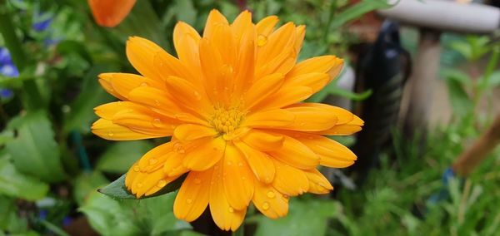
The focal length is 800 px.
What's the camera's distance to the flower center, in inches? Round it.
9 in.
distance from camera to the flower head at (x=227, y=117), in inches? Round it.
9 in.
Please report the distance between the lens and the yellow flower petal at (x=222, y=204). Report lengths in inches. Round it.
8 in.
From this vantage point, how far off is the green leaf at (x=125, y=194), in inches? Round it.
9 in.
Guess how far the surface at (x=143, y=53) is from the lens. Report lengths in inches. Round it.
9 in.
What's the camera's distance to the surface at (x=263, y=70), in inches? Round it.
9 in.
